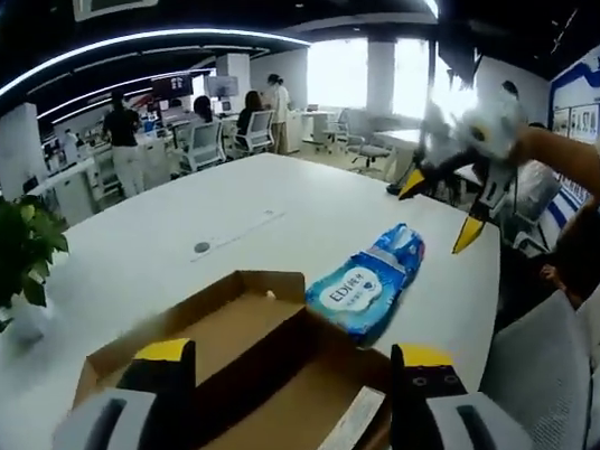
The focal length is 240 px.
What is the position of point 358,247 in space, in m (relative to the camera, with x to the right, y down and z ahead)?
(0.130, 0.050, 0.510)

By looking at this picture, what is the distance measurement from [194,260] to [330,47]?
514.5 centimetres

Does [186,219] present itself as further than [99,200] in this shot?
No

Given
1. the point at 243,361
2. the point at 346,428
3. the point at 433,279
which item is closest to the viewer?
the point at 346,428

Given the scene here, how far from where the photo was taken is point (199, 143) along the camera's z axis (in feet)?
7.602

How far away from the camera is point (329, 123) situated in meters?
4.130

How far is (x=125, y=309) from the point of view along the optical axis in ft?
1.110

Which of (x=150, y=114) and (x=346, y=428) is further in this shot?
(x=150, y=114)

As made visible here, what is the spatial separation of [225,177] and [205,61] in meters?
5.933

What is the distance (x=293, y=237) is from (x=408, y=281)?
0.891ft

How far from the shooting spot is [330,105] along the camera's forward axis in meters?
4.418

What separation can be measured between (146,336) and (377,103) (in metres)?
4.650

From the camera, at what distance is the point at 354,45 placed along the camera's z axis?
3.560 meters

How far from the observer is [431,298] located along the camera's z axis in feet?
1.225

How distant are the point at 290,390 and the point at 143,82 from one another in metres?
6.680

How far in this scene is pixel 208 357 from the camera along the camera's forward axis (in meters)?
0.215

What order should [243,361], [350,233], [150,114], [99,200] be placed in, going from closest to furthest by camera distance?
[243,361], [350,233], [99,200], [150,114]

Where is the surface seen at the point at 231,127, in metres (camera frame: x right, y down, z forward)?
(-0.948, -1.374, 2.996)

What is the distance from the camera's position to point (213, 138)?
2409 mm

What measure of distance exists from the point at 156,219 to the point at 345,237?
55.8 cm

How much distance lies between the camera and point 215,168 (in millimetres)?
1049

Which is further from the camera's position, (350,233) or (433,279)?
(350,233)

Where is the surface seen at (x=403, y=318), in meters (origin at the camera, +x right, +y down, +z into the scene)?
(0.172, 0.152, 0.342)
